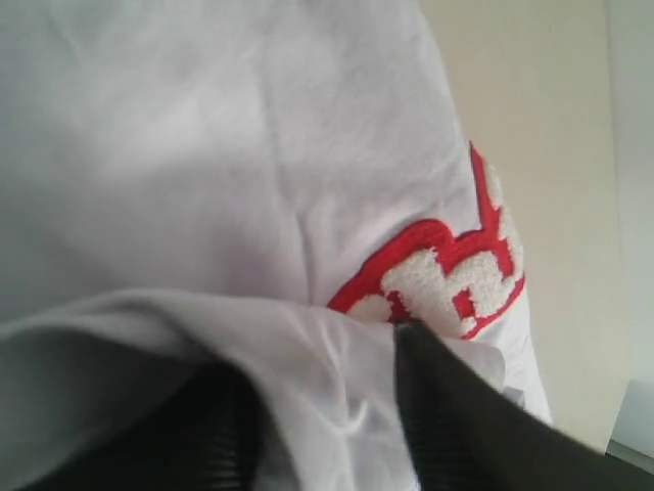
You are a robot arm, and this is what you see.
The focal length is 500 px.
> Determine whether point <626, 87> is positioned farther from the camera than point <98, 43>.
yep
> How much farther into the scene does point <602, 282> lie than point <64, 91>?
about 45.0 centimeters
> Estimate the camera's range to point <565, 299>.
about 46.8 centimeters
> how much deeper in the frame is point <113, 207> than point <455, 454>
about 4.7 centimeters
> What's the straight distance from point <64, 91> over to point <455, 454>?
about 10.3 centimeters
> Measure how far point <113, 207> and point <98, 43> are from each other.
about 3.7 centimeters
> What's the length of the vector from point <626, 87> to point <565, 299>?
about 19.0 centimeters
